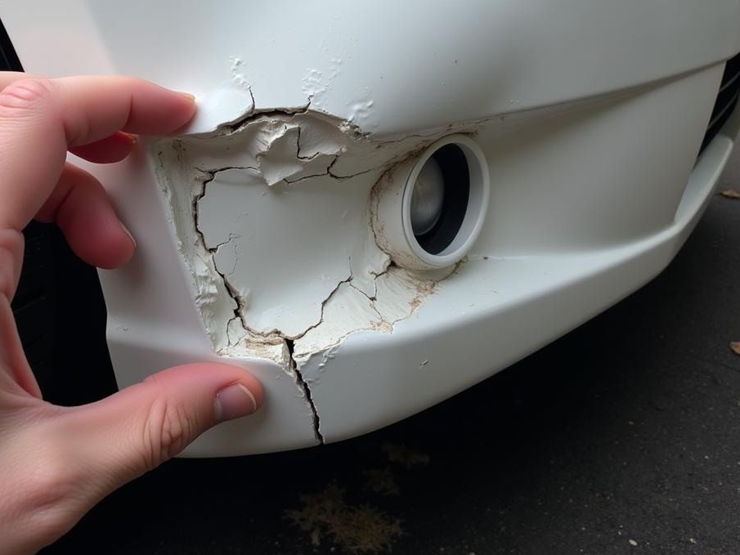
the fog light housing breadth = 5.0 centimeters.
